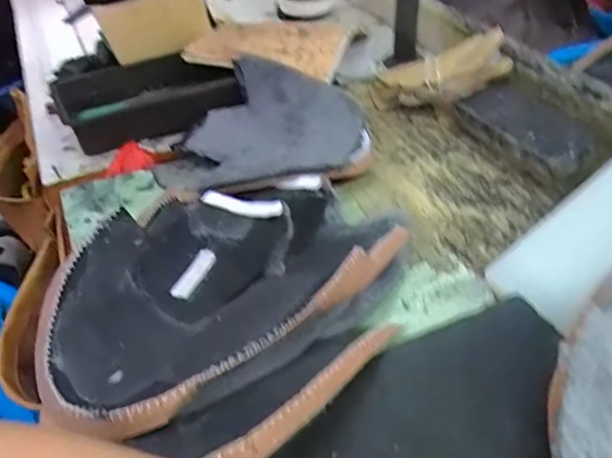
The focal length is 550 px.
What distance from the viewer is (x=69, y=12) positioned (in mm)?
1023

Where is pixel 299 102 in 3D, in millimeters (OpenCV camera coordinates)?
(-7, -145, 630)

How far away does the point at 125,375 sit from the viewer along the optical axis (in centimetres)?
35.4

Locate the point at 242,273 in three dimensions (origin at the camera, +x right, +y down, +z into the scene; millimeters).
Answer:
(-49, 34, 422)

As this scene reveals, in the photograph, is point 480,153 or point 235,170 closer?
point 235,170

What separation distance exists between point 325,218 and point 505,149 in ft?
0.759

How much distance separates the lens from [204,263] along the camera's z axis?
1.413 feet

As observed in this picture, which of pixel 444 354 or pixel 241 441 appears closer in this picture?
pixel 241 441

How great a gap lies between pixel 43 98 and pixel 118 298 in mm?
489

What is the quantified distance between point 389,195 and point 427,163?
2.93 inches

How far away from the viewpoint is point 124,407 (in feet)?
1.072

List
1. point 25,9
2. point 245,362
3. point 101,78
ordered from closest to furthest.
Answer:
1. point 245,362
2. point 101,78
3. point 25,9

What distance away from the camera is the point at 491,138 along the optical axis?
0.613 metres

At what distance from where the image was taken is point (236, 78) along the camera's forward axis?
2.152 ft

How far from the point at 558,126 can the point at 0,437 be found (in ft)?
1.859

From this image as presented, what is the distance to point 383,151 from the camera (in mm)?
624

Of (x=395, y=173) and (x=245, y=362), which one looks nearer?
(x=245, y=362)

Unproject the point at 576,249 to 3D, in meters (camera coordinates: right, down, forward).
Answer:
(0.216, 0.017, 0.437)

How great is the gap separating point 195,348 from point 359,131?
0.336 metres

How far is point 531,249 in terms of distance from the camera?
44.9 centimetres

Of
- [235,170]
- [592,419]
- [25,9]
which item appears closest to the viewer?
[592,419]

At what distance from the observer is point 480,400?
34.2 centimetres

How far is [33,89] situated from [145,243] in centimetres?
41.8
